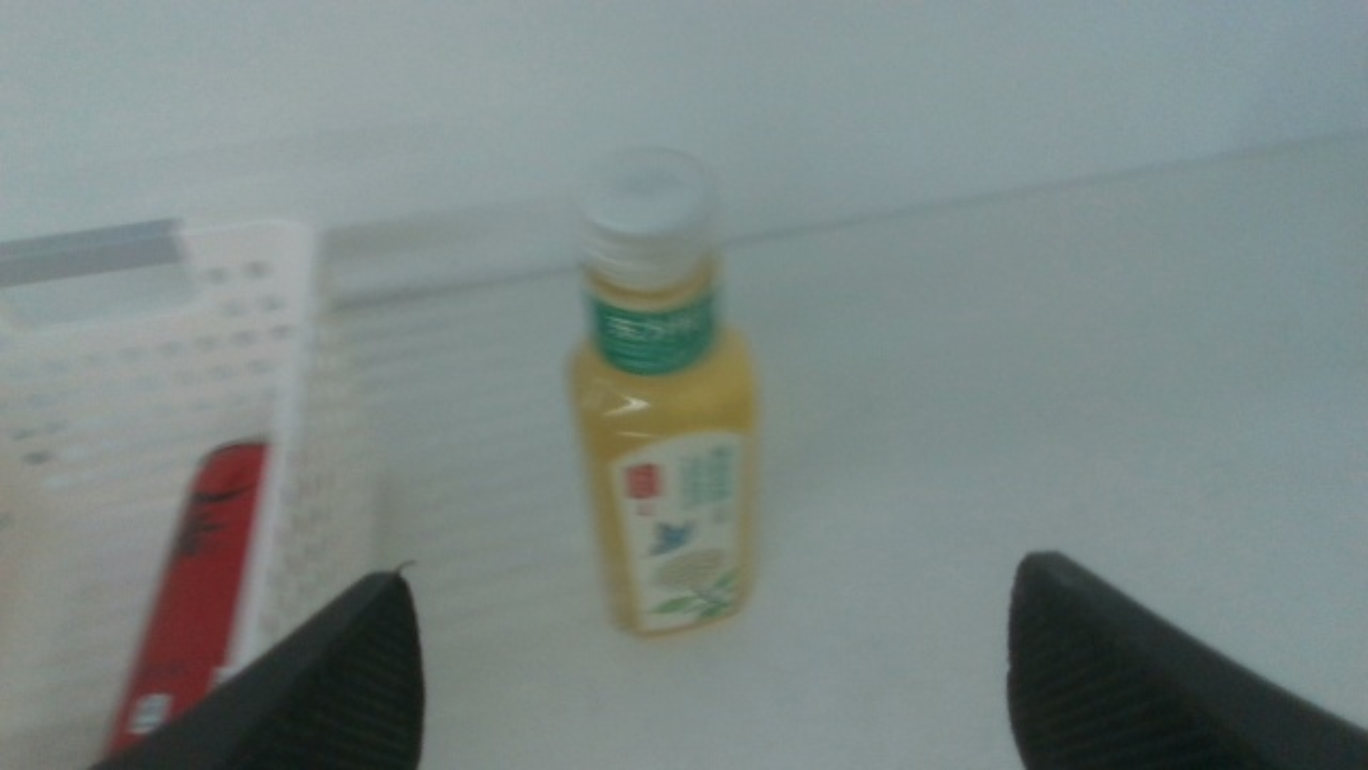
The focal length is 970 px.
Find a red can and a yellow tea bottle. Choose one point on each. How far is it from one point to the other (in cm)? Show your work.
Red can: at (195, 589), depth ~ 35.7 cm
Yellow tea bottle: at (665, 418), depth ~ 30.1 cm
Gap across the image ~ 18.6 cm
Depth gap = 35.7 - 30.1 = 5.6 cm
Total distance = sqrt(gap across the image**2 + depth gap**2) = sqrt(18.6**2 + 5.6**2) = 19.4 cm
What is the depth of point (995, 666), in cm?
39.1
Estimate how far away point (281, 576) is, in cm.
28.5
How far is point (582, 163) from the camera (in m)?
0.52
